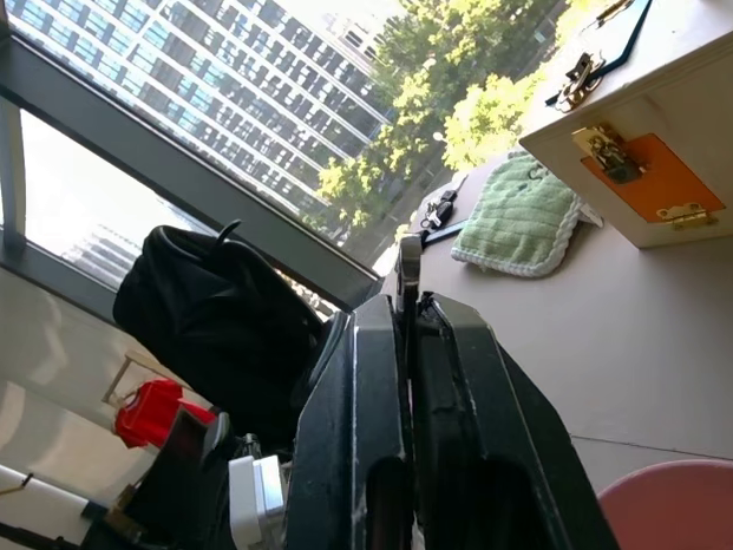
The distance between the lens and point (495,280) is 50.5cm.
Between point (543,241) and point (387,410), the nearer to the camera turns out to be point (387,410).
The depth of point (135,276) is 92.9cm.
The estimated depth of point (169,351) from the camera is 93.1cm.
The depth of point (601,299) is 35.6cm.
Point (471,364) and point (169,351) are 96.7cm apart.
